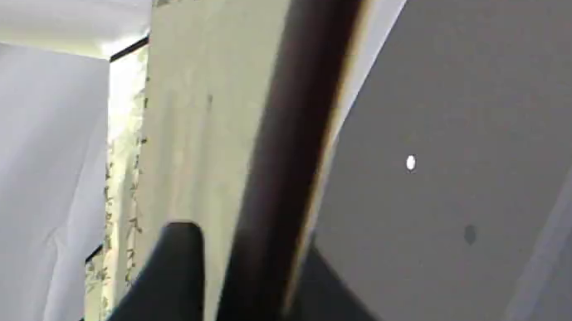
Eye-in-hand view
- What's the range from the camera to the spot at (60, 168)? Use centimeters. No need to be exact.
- Close to 142 centimeters.
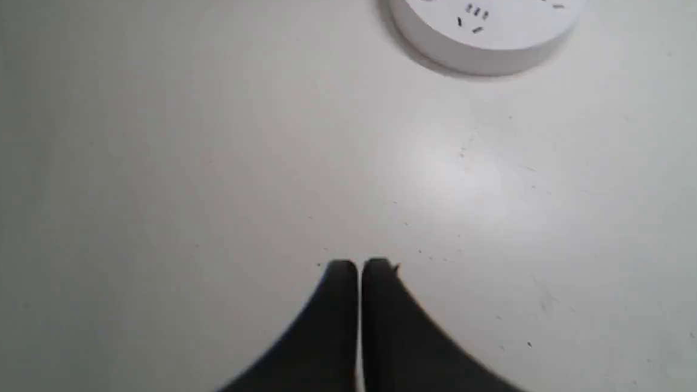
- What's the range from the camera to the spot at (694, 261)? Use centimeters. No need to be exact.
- Close to 36 centimeters.
